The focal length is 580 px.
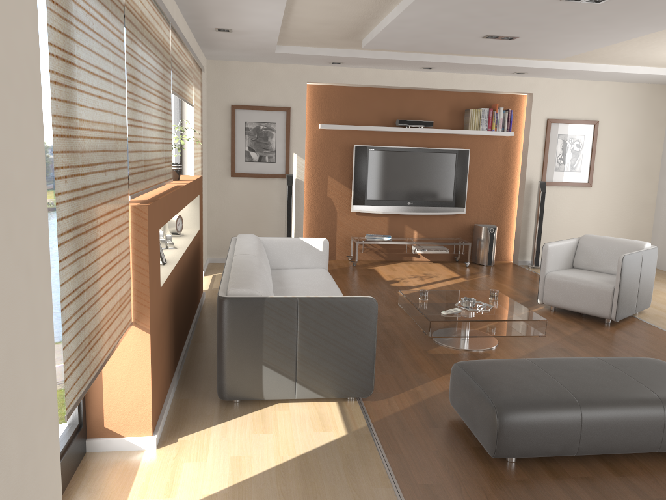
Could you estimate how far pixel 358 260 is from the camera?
26.1 feet

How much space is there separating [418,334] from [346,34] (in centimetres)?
297

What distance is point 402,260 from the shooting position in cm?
803

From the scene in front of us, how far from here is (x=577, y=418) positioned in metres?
2.74

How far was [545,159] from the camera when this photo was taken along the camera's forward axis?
777 cm

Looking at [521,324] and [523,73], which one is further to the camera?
[523,73]

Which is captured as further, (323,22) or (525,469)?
(323,22)

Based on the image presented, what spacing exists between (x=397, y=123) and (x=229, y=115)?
218 centimetres

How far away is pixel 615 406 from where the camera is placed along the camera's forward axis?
2784 millimetres

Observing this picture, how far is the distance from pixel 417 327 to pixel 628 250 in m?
2.34

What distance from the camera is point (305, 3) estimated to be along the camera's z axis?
4.47 metres

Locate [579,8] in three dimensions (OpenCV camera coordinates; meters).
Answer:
(1.72, -1.68, 4.03)

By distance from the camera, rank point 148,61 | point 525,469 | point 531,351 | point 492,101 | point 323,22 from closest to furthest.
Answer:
point 525,469
point 148,61
point 531,351
point 323,22
point 492,101

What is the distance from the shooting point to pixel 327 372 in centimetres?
334

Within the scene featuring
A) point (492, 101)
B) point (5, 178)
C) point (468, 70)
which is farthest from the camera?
point (492, 101)

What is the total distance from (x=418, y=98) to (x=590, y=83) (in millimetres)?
2313

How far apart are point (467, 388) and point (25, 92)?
2.46m

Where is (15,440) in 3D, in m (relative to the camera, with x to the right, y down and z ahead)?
(-0.79, 0.48, 1.44)

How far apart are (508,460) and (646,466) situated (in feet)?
2.22

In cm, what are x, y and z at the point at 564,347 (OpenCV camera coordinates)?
(183, 78, 457)

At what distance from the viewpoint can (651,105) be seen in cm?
786

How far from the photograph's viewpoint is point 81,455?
272 cm

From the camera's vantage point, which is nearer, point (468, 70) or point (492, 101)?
point (468, 70)
